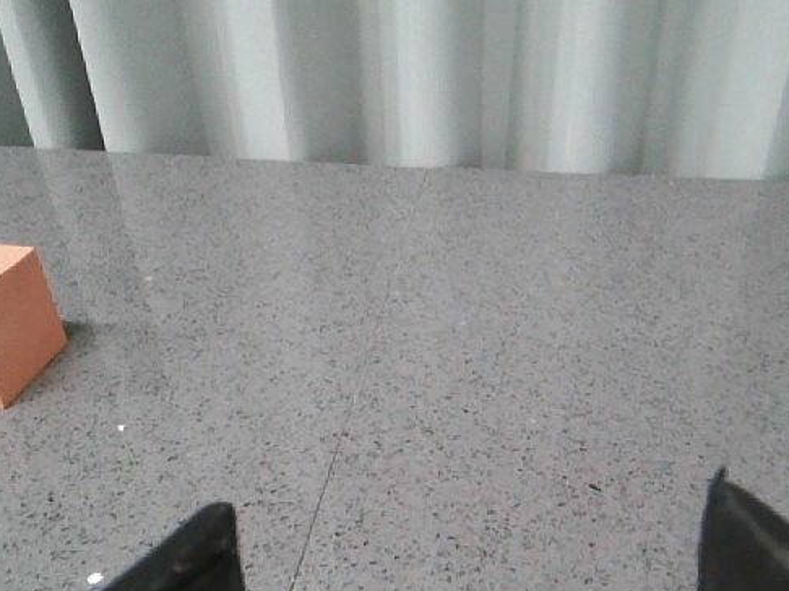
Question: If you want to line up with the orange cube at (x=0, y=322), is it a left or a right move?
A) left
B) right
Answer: A

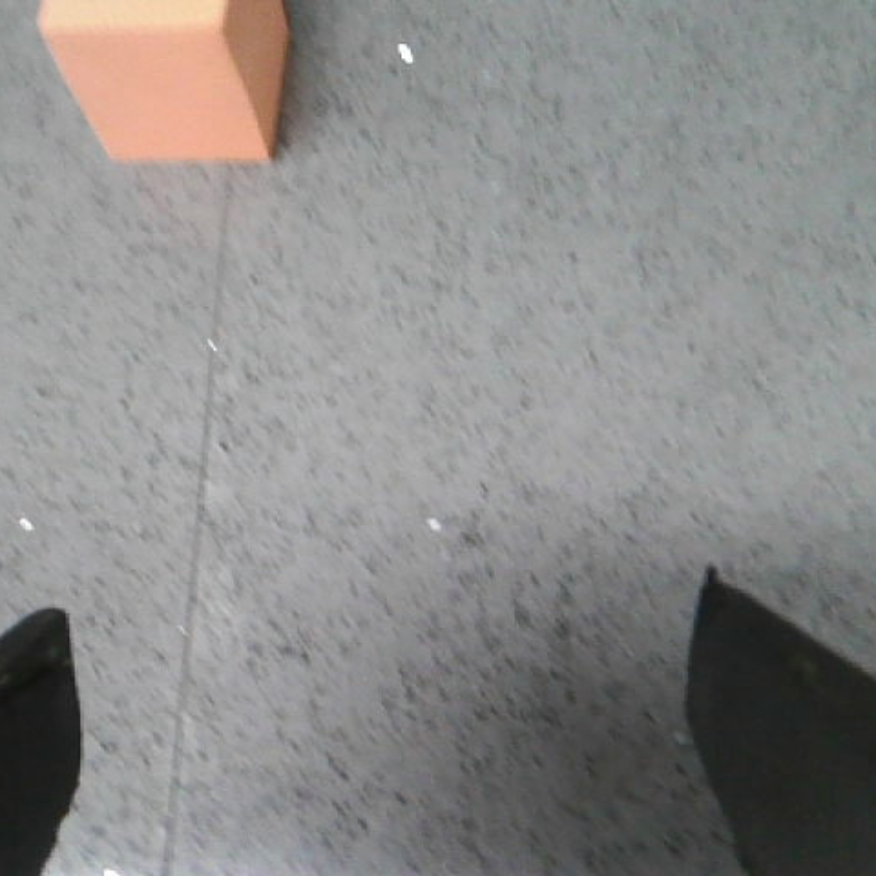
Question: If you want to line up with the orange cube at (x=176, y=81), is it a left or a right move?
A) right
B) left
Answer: B

